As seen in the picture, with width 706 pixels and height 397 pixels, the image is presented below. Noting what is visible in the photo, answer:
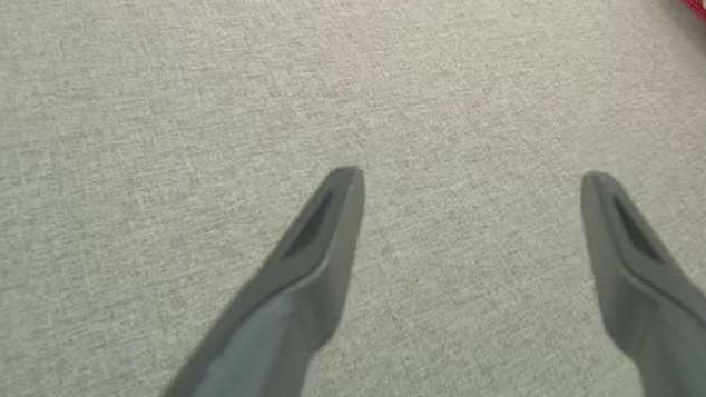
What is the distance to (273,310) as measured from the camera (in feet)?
0.251

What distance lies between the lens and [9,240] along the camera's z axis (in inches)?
6.72

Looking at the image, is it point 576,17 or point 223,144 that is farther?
point 576,17

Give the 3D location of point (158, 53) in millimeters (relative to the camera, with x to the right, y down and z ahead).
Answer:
(-75, -57, 226)

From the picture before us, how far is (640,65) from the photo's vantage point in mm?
270

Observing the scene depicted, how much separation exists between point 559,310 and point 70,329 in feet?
0.473

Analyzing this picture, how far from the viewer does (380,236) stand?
0.185 meters

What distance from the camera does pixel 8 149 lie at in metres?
0.190

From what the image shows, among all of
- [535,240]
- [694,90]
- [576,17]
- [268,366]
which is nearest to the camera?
[268,366]

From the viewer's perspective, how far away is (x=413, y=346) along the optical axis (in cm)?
16.6

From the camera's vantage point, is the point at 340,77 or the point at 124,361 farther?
the point at 340,77

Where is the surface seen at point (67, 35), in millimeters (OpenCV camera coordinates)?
(-110, -64, 228)

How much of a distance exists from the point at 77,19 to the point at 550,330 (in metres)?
0.218

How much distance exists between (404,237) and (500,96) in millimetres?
92

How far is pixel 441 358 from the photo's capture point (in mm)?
165

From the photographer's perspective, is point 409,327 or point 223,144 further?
point 223,144

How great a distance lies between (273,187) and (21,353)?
3.15 inches

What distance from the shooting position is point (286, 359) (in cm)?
7.6

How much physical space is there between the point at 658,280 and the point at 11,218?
6.87 inches

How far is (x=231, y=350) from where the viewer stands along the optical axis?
7.2cm

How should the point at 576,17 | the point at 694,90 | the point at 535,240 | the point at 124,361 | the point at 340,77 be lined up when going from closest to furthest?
1. the point at 124,361
2. the point at 535,240
3. the point at 340,77
4. the point at 694,90
5. the point at 576,17

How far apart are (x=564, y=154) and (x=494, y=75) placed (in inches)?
2.06

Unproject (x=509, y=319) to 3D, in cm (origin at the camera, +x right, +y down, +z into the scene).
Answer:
(5.1, 4.0, 17.4)
